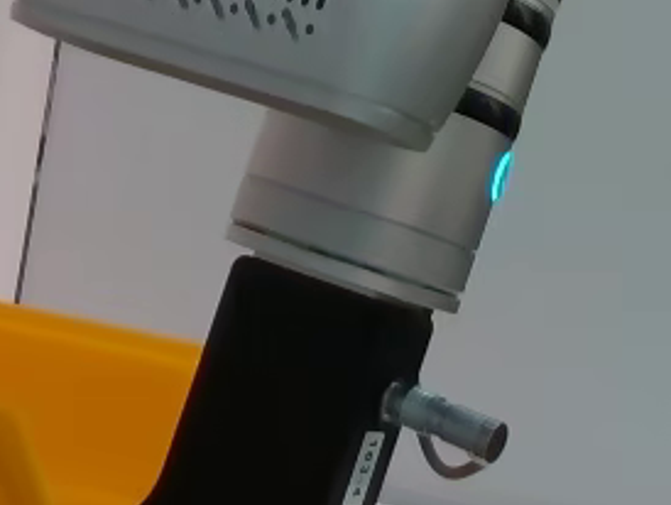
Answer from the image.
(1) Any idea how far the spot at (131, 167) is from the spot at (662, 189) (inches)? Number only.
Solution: 11.9
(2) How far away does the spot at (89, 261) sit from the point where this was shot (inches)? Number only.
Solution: 34.5
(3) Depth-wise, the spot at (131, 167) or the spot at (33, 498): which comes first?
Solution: spot at (33, 498)
